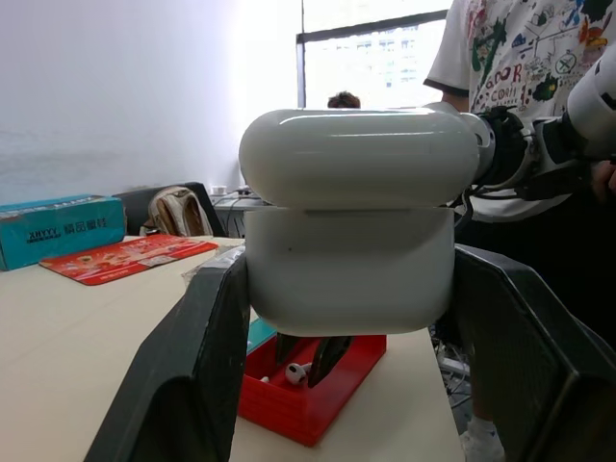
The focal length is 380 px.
- Which has the lower depth value, the printed T-shirt located at 520,58 or the case located at 352,259?
= case
- Check the photo: how much farther is pixel 180,212 than pixel 437,209 in centimeters? Number only.
= 105.6
- Please verify whether the lens is less than 10 centimetres from pixel 243,344.
= Yes
- How far does pixel 425,123 lie from the point of view of this shot in centimeters? Number only.
= 7.4
- If you measured straight from pixel 437,209 to the case located at 352,259 with a ruler, what would you get in centimeters? Number only.
= 2.2
- Could you estimate how far pixel 458,276 is from the camera in centimeters? Number only.
= 9.2
- Is pixel 584,89 further back in the scene than pixel 481,300?
= Yes
